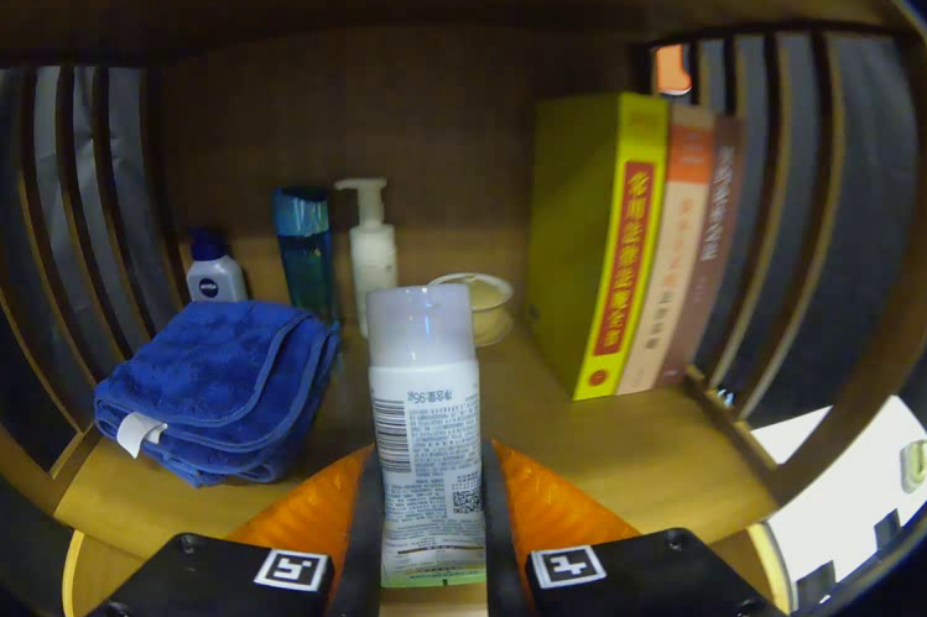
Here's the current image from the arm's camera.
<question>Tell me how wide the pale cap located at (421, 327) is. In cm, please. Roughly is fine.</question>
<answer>3 cm</answer>
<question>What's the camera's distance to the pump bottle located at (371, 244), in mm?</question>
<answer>420 mm</answer>
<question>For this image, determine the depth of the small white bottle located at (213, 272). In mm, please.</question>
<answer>406 mm</answer>
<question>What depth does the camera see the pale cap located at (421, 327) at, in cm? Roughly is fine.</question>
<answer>11 cm</answer>
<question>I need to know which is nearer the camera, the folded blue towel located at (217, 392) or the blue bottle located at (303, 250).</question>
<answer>the folded blue towel</answer>
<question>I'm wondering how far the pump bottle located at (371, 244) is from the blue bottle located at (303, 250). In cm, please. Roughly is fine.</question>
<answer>7 cm</answer>
